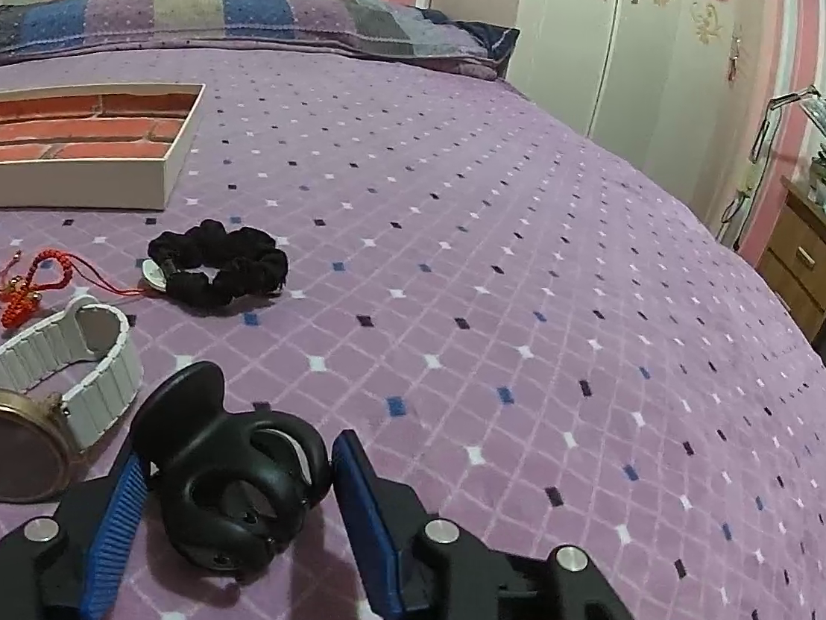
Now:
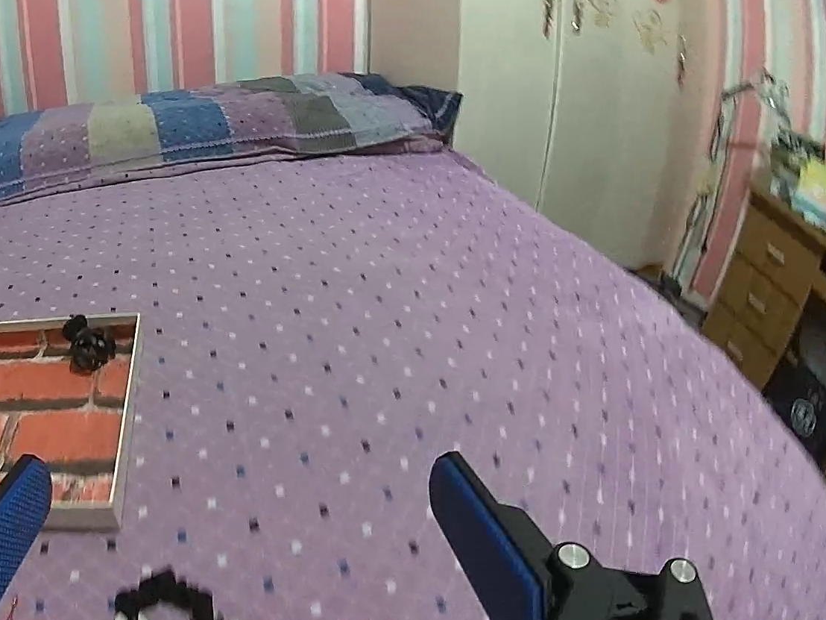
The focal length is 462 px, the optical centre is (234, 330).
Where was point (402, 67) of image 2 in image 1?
[463, 6]
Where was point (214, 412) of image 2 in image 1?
[275, 154]
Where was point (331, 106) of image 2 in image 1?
[392, 20]
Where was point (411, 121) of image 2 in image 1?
[468, 46]
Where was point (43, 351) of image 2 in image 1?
[98, 114]
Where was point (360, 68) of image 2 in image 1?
[421, 3]
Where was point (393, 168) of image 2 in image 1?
[447, 79]
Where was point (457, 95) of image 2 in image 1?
[514, 31]
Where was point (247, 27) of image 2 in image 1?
out of view
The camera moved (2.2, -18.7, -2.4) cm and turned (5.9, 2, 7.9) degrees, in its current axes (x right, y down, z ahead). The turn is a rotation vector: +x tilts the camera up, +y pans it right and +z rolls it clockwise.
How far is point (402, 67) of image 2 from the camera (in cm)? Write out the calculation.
In image 1: (463, 6)
Lens distortion: too large to triangulate
Depth ~ 127.2 cm
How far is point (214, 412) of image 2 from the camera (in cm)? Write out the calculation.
In image 1: (275, 154)
Lens distortion: too large to triangulate
Depth ~ 41.0 cm
